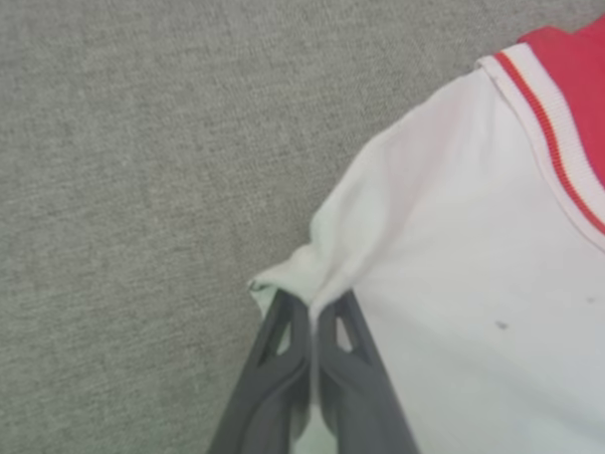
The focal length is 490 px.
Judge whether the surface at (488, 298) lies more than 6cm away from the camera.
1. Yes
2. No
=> 1. Yes
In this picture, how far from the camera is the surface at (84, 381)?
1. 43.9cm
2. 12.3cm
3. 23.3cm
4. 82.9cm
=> 2. 12.3cm
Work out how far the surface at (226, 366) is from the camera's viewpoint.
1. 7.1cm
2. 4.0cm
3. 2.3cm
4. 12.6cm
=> 4. 12.6cm
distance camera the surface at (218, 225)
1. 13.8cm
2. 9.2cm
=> 1. 13.8cm
